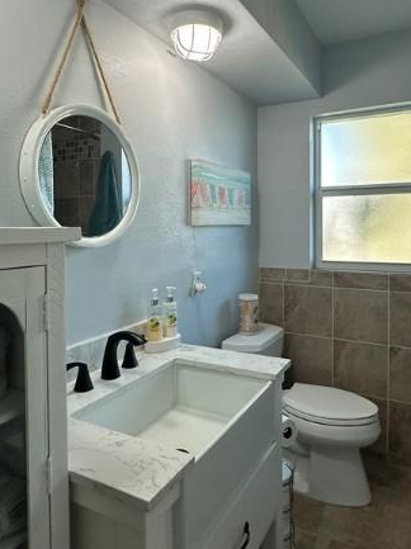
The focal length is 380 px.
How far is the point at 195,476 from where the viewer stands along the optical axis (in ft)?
2.94

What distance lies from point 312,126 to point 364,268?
3.06 feet

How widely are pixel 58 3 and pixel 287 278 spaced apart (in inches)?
73.3

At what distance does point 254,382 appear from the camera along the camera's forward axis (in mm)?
1295

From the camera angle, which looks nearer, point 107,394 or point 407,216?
point 107,394

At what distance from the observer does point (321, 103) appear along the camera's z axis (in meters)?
2.23

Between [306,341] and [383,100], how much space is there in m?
1.50

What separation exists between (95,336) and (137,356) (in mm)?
193

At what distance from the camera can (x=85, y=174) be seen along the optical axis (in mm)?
1245

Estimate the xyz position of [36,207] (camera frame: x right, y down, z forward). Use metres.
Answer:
(-0.48, -0.20, 1.09)

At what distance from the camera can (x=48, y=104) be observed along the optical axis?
1106 millimetres

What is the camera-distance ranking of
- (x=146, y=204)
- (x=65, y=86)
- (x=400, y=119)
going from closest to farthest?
(x=65, y=86), (x=146, y=204), (x=400, y=119)

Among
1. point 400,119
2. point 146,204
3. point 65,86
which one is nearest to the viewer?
point 65,86

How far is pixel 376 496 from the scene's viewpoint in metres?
2.03

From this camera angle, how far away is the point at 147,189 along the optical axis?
5.01ft

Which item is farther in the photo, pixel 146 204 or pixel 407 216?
pixel 407 216

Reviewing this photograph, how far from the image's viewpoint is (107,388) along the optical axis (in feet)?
3.97

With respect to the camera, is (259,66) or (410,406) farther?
(410,406)

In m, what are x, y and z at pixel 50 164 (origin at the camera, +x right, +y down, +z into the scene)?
(-0.46, -0.34, 1.12)

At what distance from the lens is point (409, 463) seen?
2.23 m

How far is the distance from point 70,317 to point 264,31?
1307 mm

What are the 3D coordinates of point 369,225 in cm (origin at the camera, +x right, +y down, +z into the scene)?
(100, -32, 227)

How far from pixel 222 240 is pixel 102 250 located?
851mm
